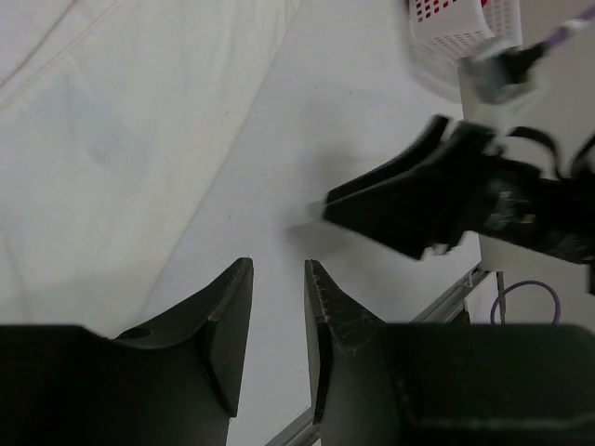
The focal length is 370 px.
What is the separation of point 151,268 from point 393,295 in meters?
0.316

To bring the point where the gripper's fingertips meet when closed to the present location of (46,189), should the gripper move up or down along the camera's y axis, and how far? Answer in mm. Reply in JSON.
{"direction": "up", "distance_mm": 36}

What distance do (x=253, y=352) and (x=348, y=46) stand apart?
0.338 metres

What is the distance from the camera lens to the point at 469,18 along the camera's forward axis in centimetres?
46.1

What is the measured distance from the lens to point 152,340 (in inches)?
2.61

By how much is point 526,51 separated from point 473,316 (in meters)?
0.527

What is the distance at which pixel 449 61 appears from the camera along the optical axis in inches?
24.69

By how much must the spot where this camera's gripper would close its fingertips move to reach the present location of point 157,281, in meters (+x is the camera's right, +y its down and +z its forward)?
(-0.079, 0.018, 0.080)

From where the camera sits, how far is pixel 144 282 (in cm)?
22.4

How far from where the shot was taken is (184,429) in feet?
0.220

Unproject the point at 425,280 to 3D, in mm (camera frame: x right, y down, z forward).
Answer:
(193, 77, 522)

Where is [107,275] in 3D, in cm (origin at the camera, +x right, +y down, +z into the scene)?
(-10.5, 2.8, 20.8)

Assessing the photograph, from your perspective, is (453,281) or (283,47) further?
(453,281)

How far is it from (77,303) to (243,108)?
0.597 ft

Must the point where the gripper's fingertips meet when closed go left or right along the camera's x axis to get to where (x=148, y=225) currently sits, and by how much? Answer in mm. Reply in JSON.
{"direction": "left", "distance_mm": 84}

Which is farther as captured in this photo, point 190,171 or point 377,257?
point 377,257

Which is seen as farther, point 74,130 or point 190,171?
point 190,171

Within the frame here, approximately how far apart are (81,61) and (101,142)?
0.046 m

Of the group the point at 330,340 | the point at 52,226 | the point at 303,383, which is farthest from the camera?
the point at 303,383

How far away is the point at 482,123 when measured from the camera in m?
0.242

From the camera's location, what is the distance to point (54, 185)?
191 mm

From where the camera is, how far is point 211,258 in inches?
10.25

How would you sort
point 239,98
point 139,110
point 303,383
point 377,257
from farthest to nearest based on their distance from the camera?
1. point 377,257
2. point 303,383
3. point 239,98
4. point 139,110

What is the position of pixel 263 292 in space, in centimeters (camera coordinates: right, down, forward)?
(-2.2, 5.3, 29.4)

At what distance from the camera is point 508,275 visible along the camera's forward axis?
75.5cm

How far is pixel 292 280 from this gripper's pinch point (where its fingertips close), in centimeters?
17.2

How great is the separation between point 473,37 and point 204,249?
476 mm
